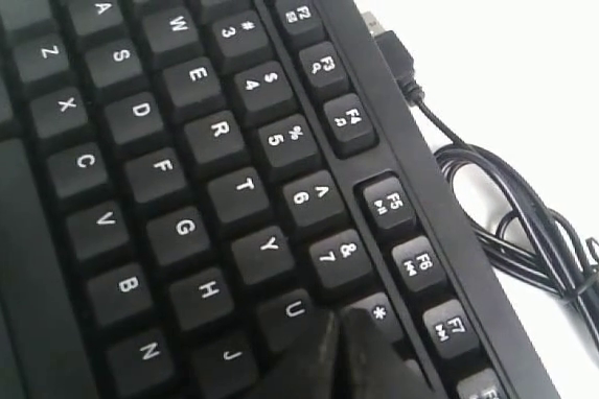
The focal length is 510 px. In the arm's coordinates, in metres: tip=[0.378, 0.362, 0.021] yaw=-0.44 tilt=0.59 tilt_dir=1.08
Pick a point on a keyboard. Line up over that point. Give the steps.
Keyboard: pixel (220, 172)
Where the gripper would land: (337, 372)
Error right in the picture ~ -0.033 m
Error up in the picture ~ 0.054 m
Picture right, in the arm's axes = (cos(yaw), sin(yaw)) = (cos(-0.44), sin(-0.44)) = (0.905, -0.426)
Picture up, in the arm's axes = (-sin(yaw), cos(yaw)) = (0.426, 0.905)
Move = error right * picture right + error up * picture up = -0.033 * (0.905, -0.426) + 0.054 * (0.426, 0.905) = (-0.007, 0.063) m
New position = tip + move = (0.378, 0.362) + (-0.007, 0.063) = (0.371, 0.425) m
Distance to move = sqrt((-0.007)**2 + 0.063**2) = 0.063 m
Lined up already (within 0.02 m)? 0.063 >= 0.02, so no
